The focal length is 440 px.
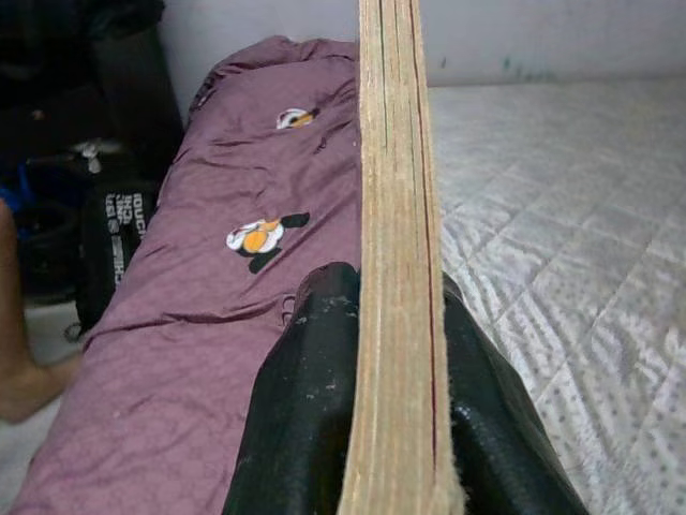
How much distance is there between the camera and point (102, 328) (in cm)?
56.3

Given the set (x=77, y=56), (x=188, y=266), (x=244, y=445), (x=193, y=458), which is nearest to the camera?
(x=244, y=445)

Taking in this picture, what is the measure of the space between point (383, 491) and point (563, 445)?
0.451 m

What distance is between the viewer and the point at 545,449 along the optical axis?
0.063 meters

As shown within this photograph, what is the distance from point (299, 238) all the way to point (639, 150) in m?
0.748

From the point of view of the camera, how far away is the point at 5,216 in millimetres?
702

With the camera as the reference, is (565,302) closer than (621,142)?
Yes

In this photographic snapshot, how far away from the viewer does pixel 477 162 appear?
892 mm

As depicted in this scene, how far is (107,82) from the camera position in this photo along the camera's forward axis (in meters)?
0.893

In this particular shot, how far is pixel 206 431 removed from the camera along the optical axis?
17.10 inches

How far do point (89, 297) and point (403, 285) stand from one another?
1.165 m

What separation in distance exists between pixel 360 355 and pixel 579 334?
559mm

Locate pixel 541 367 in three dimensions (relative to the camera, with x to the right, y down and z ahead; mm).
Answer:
(224, 128, 502)

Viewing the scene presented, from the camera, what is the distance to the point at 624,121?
1025 millimetres

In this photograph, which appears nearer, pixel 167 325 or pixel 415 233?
pixel 415 233

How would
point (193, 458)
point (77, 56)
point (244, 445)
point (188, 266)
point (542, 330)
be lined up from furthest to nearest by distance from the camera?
point (77, 56), point (188, 266), point (542, 330), point (193, 458), point (244, 445)

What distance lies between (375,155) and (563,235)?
0.703 metres

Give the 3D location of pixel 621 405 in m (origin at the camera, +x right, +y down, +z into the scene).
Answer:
(0.290, 0.158, 0.461)

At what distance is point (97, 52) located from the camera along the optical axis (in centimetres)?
85.5

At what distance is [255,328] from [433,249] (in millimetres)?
493

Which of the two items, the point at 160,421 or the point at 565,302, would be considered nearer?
the point at 160,421

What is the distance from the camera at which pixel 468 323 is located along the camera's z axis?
0.244 feet

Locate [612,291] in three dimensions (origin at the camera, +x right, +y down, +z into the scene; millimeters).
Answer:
(361, 47, 591)
